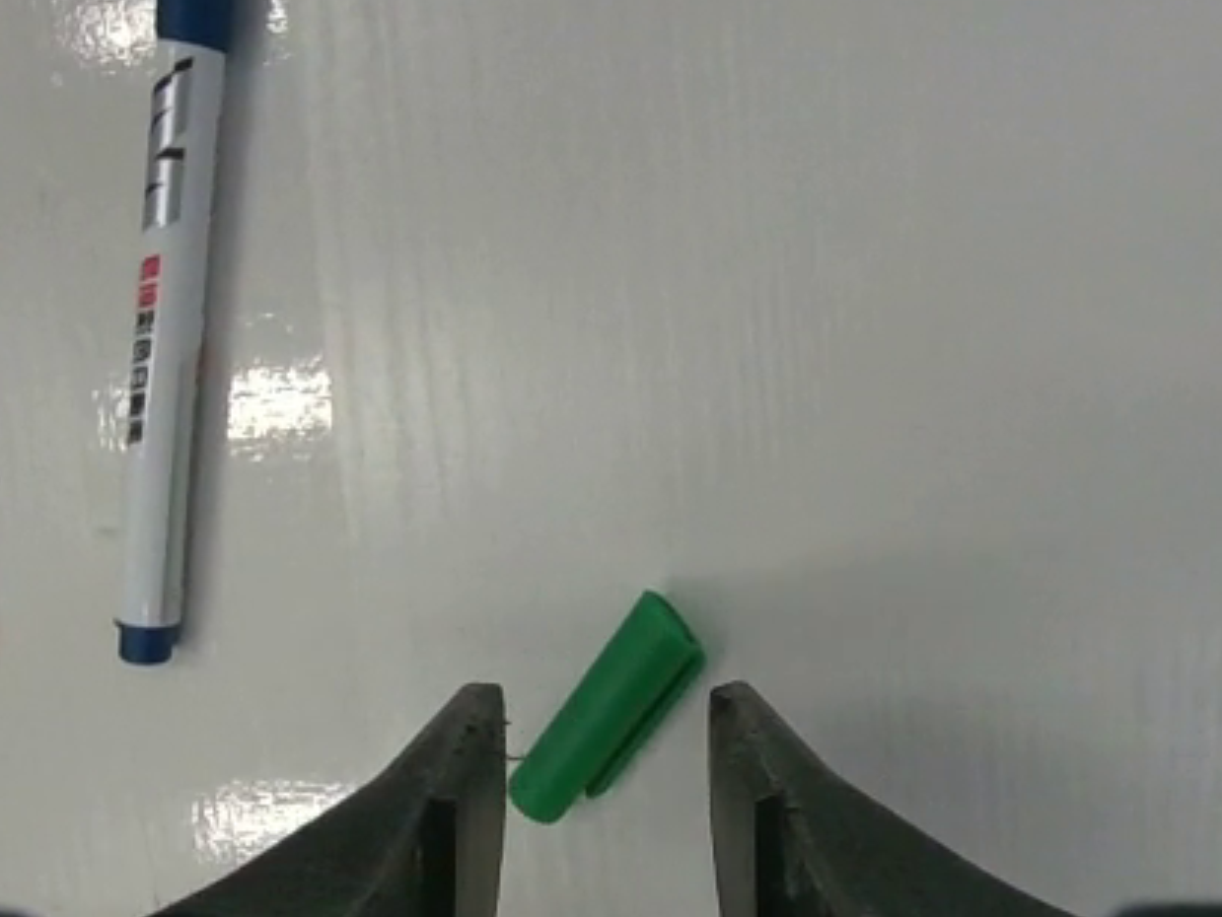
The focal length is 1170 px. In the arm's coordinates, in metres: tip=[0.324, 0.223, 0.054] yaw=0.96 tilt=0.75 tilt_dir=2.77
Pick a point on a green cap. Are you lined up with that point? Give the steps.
Green cap: at (649, 658)
Spot straight below the gripper: (649, 655)
Offset right in the image ≈ 0.001 m
Offset up in the image ≈ -0.001 m
Image right, in the arm's axes = (cos(yaw), sin(yaw)) = (cos(0.96), sin(0.96)) = (0.574, 0.819)
Image up, in the arm's axes = (-sin(yaw), cos(yaw)) = (-0.819, 0.574)
Move = offset right * image right + offset up * image up = 0.001 * (0.574, 0.819) + (-0.001) * (-0.819, 0.574) = (0.001, 0.000) m
Target = tip + move = (0.324, 0.223) + (0.001, 0.000) = (0.325, 0.223) m
Distance to move = sqrt(0.001^2 + 0.000^2) = 0.001 m
Lined up (within 0.02 m)? 0.001 < 0.02, so yes
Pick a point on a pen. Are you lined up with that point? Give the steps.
Pen: at (176, 184)
Spot straight below the gripper: (649, 655)
Offset right in the image ≈ -0.072 m
Offset up in the image ≈ 0.072 m
Image right, in the arm's axes = (cos(yaw), sin(yaw)) = (cos(0.96), sin(0.96)) = (0.574, 0.819)
Image up, in the arm's axes = (-sin(yaw), cos(yaw)) = (-0.819, 0.574)
Move = offset right * image right + offset up * image up = -0.072 * (0.574, 0.819) + 0.072 * (-0.819, 0.574) = (-0.100, -0.018) m
Target = tip + move = (0.324, 0.223) + (-0.100, -0.018) = (0.224, 0.205) m
Distance to move = sqrt((-0.100)^2 + (-0.018)^2) = 0.102 m
Lined up (within 0.02 m)? 0.102 >= 0.02, so no
